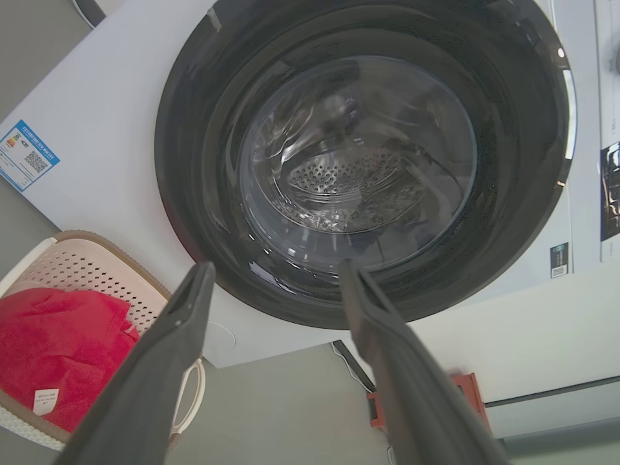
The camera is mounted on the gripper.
what depth is the basket at 81,265 at Answer: Close to 454 mm.
Kindly provide the distance between the spot at pixel 530,102 and the basket at 81,265. Answer: Somewhere around 630 mm.
Is the spot at pixel 338,434 at a shallower depth than the spot at pixel 506,310? Return a boolean. Answer: True
